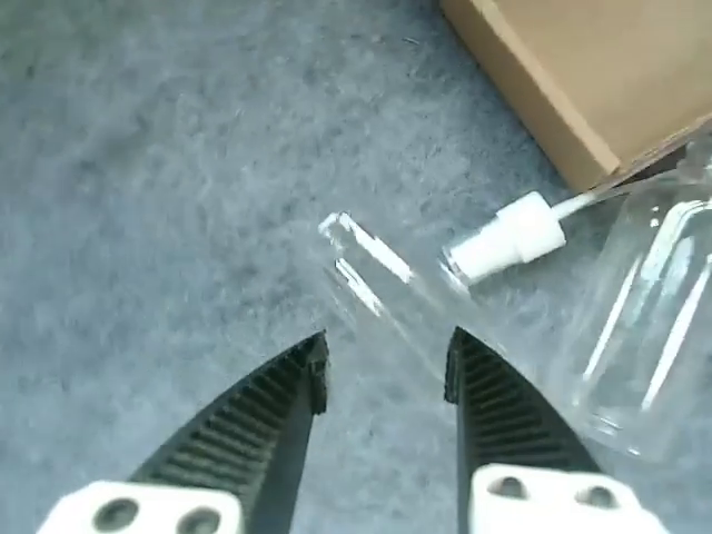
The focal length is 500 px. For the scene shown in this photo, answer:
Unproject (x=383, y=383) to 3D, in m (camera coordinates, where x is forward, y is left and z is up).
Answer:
(0.211, -0.011, -0.049)

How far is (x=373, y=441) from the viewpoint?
0.21 metres

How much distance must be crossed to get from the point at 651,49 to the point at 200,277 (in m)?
0.20

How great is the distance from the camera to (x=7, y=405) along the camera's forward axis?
24.4cm

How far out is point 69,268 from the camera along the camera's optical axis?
0.771 feet

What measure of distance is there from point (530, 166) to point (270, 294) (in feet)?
0.39

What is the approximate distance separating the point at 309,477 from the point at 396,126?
154mm

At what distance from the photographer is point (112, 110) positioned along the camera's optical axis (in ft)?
0.75

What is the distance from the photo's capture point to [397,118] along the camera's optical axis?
0.682 ft

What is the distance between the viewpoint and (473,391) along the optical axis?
0.343 ft

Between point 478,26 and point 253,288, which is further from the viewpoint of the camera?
point 253,288

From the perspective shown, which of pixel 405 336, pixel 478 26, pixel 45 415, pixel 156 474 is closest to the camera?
pixel 156 474

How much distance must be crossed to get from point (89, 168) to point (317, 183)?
108mm

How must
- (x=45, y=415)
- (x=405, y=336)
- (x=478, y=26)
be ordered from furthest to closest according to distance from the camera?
1. (x=45, y=415)
2. (x=405, y=336)
3. (x=478, y=26)

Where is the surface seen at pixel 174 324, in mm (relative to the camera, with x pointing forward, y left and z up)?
(227, 82, -26)

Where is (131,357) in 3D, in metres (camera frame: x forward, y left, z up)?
(0.231, 0.103, -0.041)

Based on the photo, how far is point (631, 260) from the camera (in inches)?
7.61

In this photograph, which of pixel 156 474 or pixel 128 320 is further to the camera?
pixel 128 320

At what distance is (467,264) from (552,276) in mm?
33

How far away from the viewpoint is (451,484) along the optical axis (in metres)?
0.21

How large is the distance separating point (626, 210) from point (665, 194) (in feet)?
0.05

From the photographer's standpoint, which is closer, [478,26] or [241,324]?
[478,26]

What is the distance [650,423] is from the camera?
0.19 meters
